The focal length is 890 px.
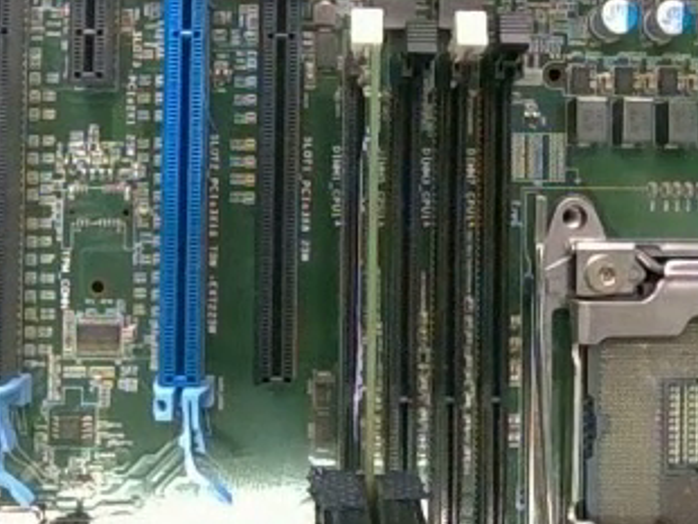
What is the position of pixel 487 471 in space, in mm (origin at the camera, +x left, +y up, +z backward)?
(-31, -47, -205)

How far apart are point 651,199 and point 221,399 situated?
10.8 cm

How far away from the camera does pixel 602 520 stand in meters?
0.21

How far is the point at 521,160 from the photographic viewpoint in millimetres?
202

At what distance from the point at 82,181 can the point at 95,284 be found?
0.077 ft

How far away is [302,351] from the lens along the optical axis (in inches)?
7.97

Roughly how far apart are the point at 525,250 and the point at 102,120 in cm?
10.0

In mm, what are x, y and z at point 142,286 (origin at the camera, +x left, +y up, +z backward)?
(46, -5, -199)

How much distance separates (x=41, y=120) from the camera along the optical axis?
0.20m

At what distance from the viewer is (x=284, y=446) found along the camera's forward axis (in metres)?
0.20

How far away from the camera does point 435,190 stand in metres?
0.20

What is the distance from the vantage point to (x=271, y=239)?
7.80 inches

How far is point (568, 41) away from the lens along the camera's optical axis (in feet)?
0.66

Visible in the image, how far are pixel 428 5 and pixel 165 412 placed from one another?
0.351 feet

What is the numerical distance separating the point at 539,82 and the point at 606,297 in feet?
0.17

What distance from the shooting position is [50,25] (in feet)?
0.63

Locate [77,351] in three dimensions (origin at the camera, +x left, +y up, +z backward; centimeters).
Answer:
(6.1, -2.0, -19.9)
